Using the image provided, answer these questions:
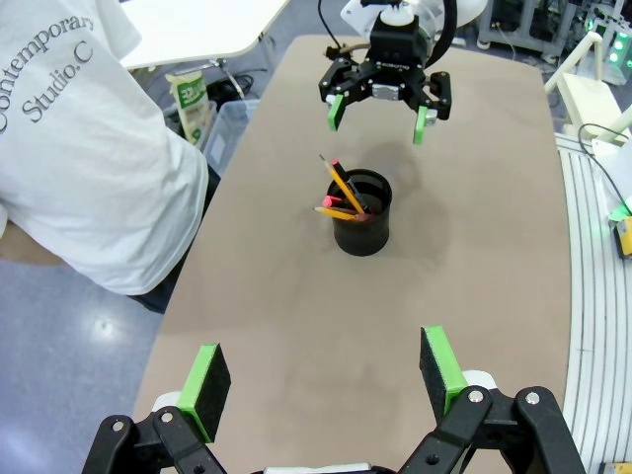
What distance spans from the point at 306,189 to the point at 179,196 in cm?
25.3

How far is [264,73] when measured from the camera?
2.189 m

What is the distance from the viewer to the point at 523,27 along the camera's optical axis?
1.740 m

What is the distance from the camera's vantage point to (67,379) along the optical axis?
1471 mm

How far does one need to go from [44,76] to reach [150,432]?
1.596ft

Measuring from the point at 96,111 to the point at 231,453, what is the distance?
1.732ft

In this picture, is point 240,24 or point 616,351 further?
point 240,24

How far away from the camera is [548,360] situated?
40.9 cm

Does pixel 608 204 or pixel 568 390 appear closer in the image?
pixel 568 390

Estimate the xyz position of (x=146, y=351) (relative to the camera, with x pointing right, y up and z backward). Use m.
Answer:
(-0.795, -0.503, -1.492)

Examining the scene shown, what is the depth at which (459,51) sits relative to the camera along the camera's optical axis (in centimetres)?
70.3

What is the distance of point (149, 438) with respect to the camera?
0.291 ft

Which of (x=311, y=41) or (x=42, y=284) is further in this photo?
(x=42, y=284)

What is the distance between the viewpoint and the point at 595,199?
2.104 feet

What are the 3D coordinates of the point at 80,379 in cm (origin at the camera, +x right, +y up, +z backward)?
(-121.5, -70.0, -146.5)

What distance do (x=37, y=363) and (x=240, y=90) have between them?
6.751ft

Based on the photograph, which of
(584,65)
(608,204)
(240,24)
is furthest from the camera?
(584,65)

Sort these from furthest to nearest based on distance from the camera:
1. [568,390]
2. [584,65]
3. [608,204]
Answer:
1. [584,65]
2. [608,204]
3. [568,390]

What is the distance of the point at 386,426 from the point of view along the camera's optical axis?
1.350 feet

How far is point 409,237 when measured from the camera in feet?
1.714

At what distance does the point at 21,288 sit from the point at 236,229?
2.207 m

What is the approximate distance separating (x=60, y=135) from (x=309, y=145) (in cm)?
41.6

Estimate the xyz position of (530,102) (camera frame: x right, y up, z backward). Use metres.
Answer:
(0.444, 0.293, -0.613)
